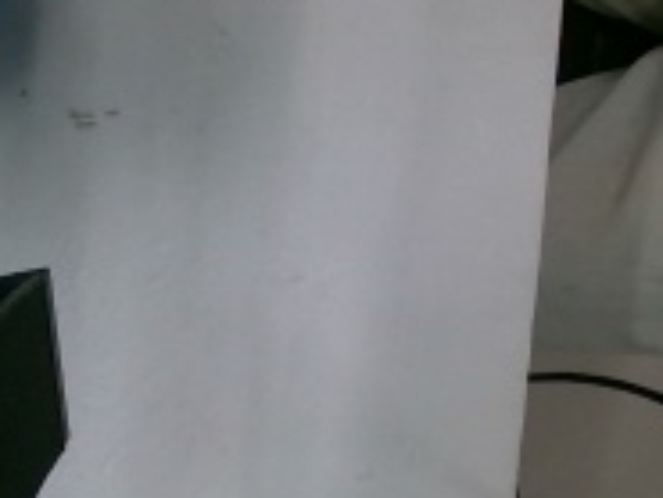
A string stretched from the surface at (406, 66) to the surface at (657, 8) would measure twenty-six centimetres.
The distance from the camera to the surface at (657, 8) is forty-six centimetres.
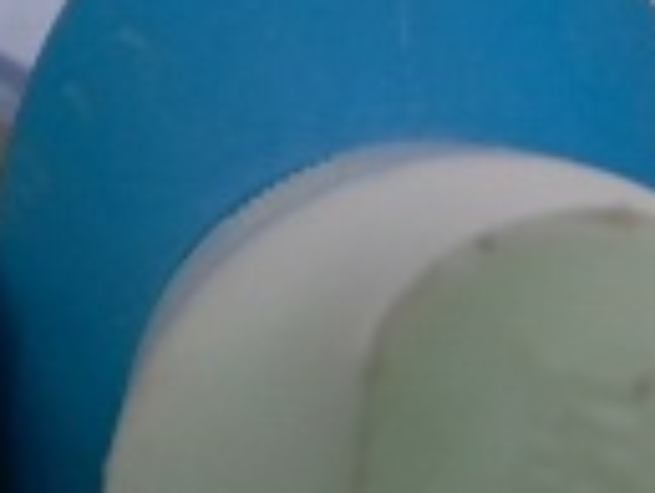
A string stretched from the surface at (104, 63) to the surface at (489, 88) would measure three centimetres.
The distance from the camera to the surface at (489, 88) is eight centimetres.
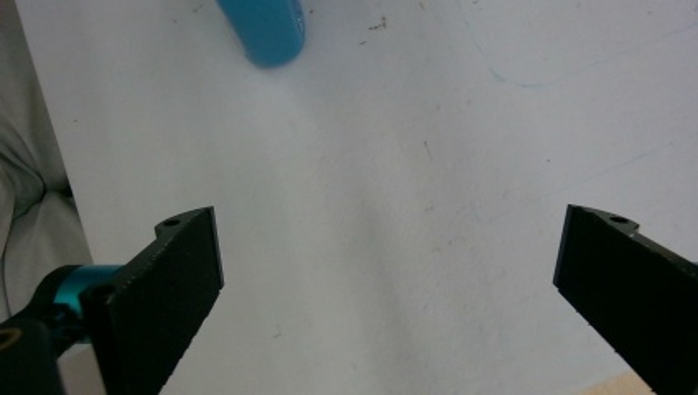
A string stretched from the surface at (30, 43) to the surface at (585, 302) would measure thirty-six centimetres.
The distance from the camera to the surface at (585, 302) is nine centimetres.
